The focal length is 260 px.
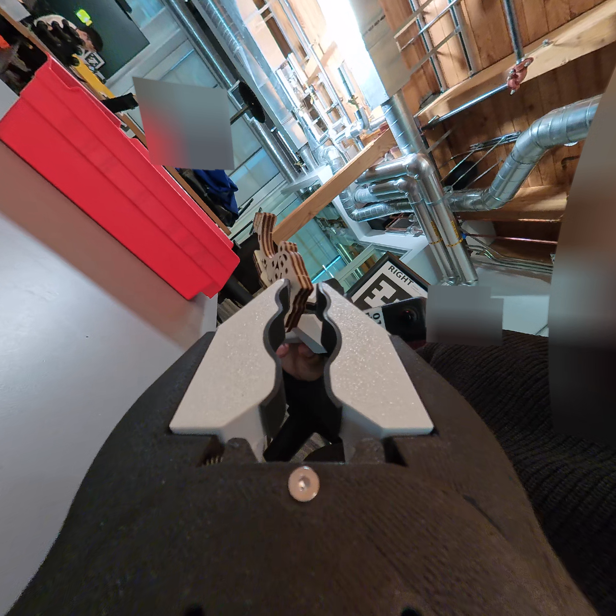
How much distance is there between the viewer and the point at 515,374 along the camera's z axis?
264 mm

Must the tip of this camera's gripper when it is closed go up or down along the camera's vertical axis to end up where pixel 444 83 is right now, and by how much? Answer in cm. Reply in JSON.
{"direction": "up", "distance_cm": 227.8}

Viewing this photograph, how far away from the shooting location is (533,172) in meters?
2.588

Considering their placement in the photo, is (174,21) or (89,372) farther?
(174,21)

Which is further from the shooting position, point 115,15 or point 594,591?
point 115,15

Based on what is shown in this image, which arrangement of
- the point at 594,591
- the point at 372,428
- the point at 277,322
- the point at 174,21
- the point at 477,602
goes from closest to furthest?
1. the point at 477,602
2. the point at 372,428
3. the point at 277,322
4. the point at 594,591
5. the point at 174,21

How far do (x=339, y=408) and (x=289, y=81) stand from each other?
17.020ft

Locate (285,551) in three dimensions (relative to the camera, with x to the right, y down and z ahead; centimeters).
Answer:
(-0.4, 4.0, 4.2)

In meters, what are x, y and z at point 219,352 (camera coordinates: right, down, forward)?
(-0.030, 0.015, 0.086)

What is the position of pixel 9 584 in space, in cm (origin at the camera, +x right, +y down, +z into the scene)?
(-9.3, 8.7, 8.1)

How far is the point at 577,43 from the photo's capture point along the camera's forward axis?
1516 millimetres

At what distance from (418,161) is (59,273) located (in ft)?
9.051

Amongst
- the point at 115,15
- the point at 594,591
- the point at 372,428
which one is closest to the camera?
the point at 372,428

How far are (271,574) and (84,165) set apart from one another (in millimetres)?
423

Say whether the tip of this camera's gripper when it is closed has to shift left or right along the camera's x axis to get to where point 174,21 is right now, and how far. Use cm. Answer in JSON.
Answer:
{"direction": "left", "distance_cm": 247.7}

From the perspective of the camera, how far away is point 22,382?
126 millimetres

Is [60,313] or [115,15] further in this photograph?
[115,15]

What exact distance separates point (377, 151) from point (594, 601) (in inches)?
134.43

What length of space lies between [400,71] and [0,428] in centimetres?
309.8

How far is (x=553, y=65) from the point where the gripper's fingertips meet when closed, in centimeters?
266.3

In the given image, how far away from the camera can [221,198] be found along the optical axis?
156.4 centimetres

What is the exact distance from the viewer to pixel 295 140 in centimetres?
481.1

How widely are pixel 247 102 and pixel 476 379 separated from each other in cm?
347.8

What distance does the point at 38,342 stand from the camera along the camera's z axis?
5.81 inches

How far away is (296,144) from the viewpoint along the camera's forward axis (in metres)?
4.834

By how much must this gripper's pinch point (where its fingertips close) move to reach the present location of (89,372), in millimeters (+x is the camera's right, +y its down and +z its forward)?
(-136, 55, 9)

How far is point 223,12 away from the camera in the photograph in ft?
12.582
